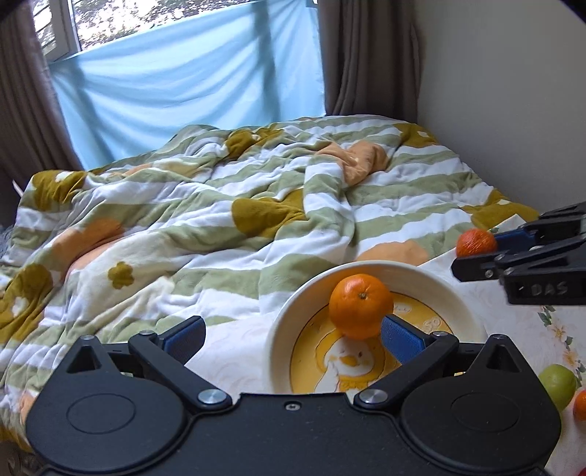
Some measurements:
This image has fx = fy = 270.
Q: Estimate the camera's range to the spot at pixel <190, 181>.
1: 23 cm 2: 40 cm 3: 72 cm 4: 130 cm
A: 3
Q: Estimate the camera's range to the spot at pixel <100, 61>.
1: 196 cm 2: 122 cm 3: 76 cm
A: 3
Q: Estimate the camera's range to the spot at pixel <156, 83>.
1: 48 cm 2: 96 cm 3: 24 cm
A: 2
